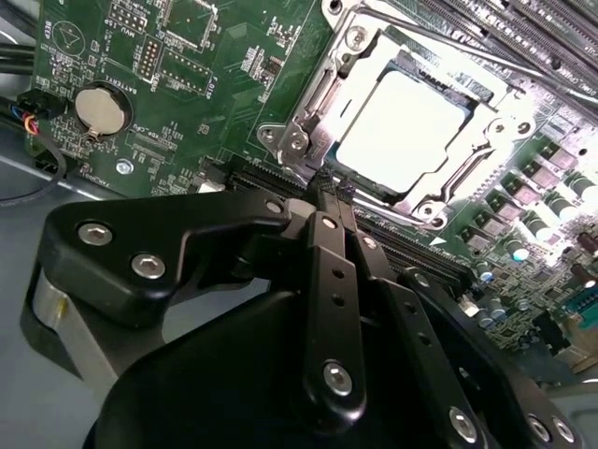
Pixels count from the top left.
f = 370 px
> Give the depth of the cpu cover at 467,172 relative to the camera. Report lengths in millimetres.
164 mm.
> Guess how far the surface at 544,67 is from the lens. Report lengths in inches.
That's 5.6 in.
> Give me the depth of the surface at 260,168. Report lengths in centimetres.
Approximately 16.9 cm.
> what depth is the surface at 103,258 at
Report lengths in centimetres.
Maybe 6.8 cm.
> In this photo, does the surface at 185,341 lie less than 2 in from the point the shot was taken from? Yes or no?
No.
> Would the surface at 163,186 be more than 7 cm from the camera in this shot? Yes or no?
Yes.
